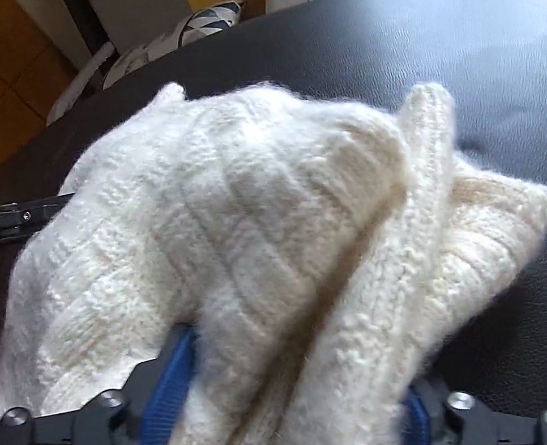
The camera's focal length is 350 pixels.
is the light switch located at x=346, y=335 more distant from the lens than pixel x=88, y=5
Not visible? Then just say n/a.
n/a
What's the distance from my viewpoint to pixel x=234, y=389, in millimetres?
95 millimeters
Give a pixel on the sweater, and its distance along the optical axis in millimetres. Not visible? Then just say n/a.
x=266, y=226, 101 millimeters
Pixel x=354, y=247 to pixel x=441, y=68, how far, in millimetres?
256 millimeters
